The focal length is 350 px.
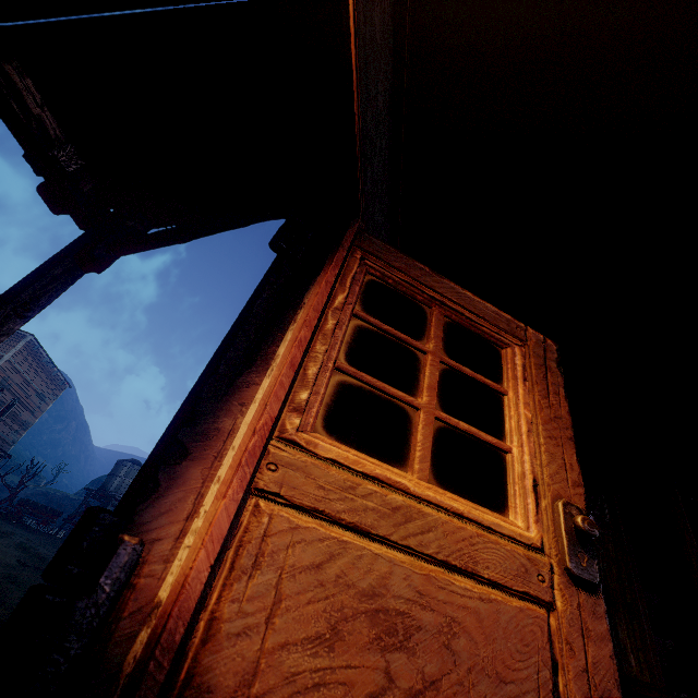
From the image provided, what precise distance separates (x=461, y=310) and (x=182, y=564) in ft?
5.24

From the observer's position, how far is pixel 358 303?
2068mm

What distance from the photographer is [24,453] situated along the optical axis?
67.5 metres

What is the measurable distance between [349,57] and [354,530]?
1.67 meters

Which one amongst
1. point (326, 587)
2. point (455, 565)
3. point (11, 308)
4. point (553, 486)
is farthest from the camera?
point (11, 308)

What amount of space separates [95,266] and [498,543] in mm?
2735

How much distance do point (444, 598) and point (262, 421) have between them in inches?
30.0

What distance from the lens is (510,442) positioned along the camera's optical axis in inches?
60.6

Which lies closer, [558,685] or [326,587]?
[326,587]

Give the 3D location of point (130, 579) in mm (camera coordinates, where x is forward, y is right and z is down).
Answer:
(774, -485, 512)

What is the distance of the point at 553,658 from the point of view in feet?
3.65

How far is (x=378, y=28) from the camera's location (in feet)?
6.62

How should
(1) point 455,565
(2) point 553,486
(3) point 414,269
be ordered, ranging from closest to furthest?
(1) point 455,565 < (2) point 553,486 < (3) point 414,269

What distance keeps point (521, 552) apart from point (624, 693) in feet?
9.70

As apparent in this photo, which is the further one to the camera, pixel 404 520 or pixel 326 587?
pixel 404 520

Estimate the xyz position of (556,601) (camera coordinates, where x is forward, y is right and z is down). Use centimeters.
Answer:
(121, 72, 88)

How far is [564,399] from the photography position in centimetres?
184

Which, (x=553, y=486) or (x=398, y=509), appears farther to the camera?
(x=553, y=486)

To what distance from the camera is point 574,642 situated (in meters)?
1.16

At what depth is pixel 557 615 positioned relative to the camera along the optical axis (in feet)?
3.89

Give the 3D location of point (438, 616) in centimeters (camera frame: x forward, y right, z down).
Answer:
(101, 26, 78)

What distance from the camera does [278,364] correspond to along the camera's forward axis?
1.17m

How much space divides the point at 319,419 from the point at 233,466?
2.12 feet
